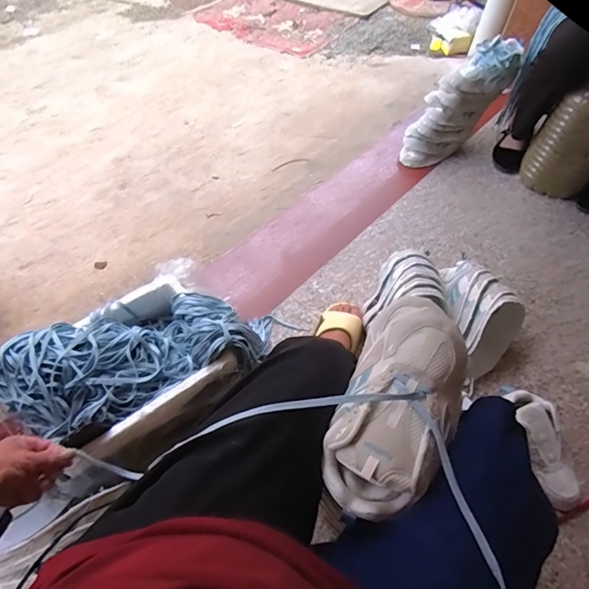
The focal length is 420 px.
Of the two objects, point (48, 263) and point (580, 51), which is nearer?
point (580, 51)

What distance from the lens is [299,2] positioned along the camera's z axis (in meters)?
2.032

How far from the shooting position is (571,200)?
4.098ft

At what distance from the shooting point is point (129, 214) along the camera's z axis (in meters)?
1.291

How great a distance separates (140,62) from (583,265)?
1864 mm

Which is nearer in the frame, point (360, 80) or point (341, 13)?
point (360, 80)

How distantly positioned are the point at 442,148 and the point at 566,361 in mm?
719

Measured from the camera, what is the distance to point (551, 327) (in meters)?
1.011

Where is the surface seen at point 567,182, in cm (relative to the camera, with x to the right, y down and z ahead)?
(78.9, -32.2, 121.1)

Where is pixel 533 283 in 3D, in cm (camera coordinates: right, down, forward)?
(61.7, -2.8, 108.0)

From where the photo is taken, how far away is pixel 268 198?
1.273 metres

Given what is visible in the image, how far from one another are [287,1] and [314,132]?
1099 millimetres

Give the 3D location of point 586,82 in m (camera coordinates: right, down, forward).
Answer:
(0.714, -0.519, 1.024)

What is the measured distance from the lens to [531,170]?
49.20 inches

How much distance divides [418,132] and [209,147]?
27.66 inches

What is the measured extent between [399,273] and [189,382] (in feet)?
1.656

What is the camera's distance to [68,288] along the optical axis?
1109 millimetres

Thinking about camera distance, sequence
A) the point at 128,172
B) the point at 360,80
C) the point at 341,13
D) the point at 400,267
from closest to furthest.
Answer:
the point at 400,267 → the point at 128,172 → the point at 360,80 → the point at 341,13

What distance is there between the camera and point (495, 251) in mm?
1139

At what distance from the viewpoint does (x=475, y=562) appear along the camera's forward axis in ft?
1.192

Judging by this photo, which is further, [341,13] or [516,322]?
[341,13]

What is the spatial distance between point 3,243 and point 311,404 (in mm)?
1244

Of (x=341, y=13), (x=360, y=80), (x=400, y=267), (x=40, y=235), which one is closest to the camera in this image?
(x=400, y=267)
